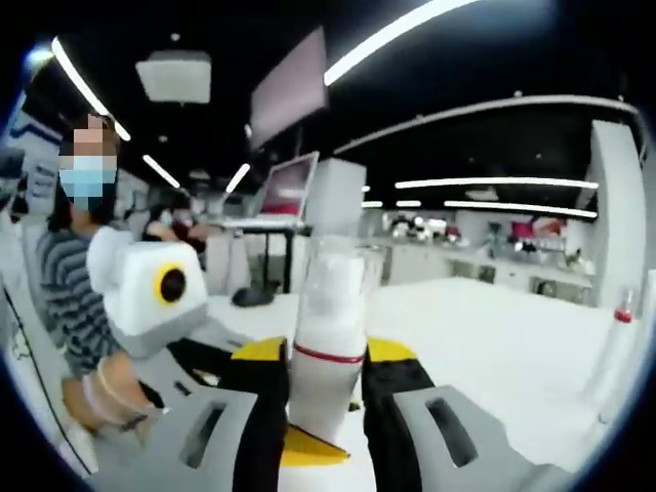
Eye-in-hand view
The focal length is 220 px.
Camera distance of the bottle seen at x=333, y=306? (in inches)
3 in from the camera.
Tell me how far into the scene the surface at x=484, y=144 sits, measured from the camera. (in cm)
Roughly 263 cm.
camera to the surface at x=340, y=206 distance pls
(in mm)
It's roughly 4734 mm from the lens.
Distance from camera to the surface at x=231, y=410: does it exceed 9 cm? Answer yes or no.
No.
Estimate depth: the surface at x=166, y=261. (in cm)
About 10 cm from the camera.
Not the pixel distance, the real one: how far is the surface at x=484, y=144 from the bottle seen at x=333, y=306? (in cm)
405 cm
